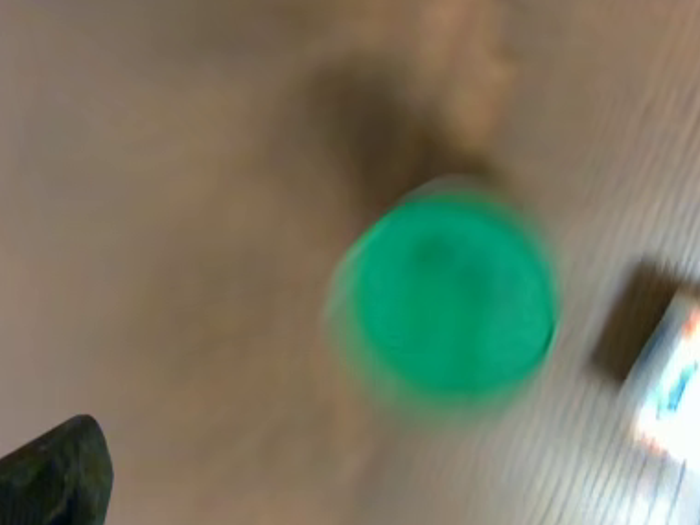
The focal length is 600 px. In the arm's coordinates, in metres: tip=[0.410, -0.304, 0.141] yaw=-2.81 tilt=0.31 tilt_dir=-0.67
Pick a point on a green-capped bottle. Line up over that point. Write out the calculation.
Green-capped bottle: pixel (444, 291)
Going straight down, the gripper lands at: (446, 313)
Offset right in the image ≈ -0.001 m
Offset up in the image ≈ 0.007 m
Image right, in the arm's axes = (cos(yaw), sin(yaw)) = (cos(-2.81), sin(-2.81)) = (-0.946, -0.326)
Image up, in the arm's axes = (-sin(yaw), cos(yaw)) = (0.326, -0.946)
Move = offset right × image right + offset up × image up = -0.001 × (-0.946, -0.326) + 0.007 × (0.326, -0.946) = (0.003, -0.006) m
New position = tip + move = (0.410, -0.304) + (0.003, -0.006) = (0.413, -0.310) m
Length of the move = √(0.003² + (-0.006)²) = 0.007 m
Lined up before moving (within 0.02 m)? 0.007 < 0.02, so yes
